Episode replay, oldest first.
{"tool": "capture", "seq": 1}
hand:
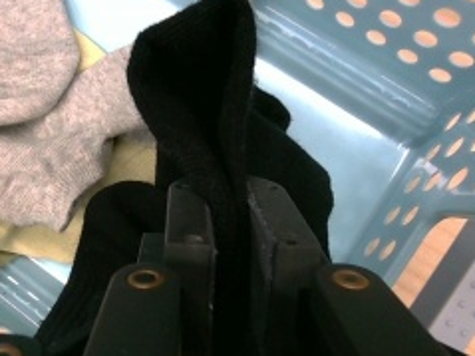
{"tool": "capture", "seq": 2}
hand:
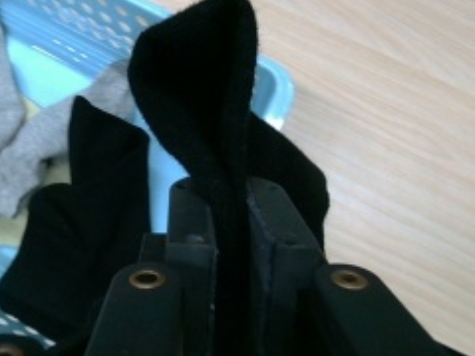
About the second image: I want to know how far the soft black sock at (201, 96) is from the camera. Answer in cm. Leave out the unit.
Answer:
10.3
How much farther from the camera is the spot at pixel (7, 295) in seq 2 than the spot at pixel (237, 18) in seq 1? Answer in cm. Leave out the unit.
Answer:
16.0
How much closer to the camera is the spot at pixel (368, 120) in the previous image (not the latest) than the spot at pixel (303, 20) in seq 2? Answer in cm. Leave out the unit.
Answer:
13.6
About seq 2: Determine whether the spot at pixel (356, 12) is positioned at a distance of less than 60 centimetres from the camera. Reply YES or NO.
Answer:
YES.
